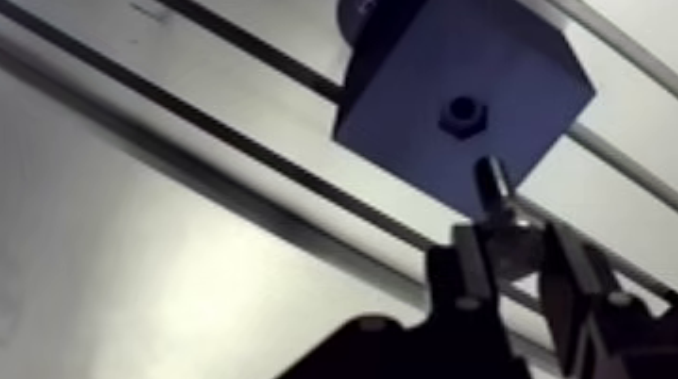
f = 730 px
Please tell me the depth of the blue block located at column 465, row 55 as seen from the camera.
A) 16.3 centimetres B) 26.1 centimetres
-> B
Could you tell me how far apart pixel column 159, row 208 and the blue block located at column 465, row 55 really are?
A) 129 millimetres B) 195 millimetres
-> B
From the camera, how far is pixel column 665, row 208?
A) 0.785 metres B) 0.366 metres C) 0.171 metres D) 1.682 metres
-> B
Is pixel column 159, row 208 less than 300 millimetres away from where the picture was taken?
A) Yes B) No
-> B
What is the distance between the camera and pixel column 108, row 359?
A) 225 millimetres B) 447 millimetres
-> B
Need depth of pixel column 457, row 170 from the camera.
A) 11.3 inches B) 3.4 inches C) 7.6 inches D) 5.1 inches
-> A
